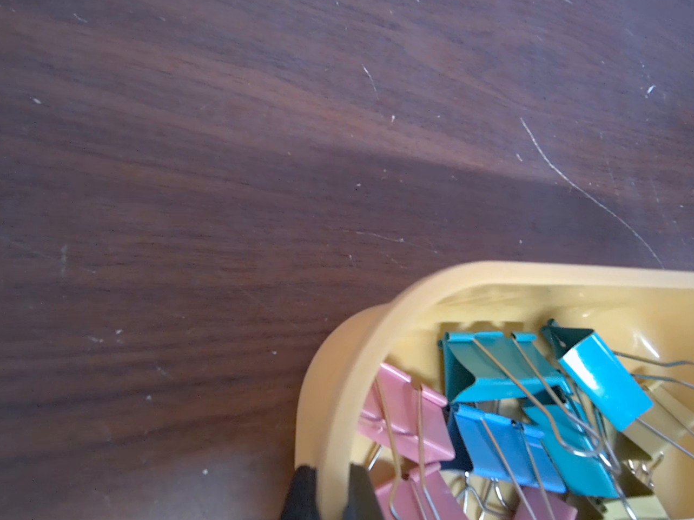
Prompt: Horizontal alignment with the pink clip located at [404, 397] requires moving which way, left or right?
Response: right

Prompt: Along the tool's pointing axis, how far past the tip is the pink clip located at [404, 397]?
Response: 46 mm

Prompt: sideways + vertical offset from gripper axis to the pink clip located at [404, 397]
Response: right by 31 mm / down by 22 mm

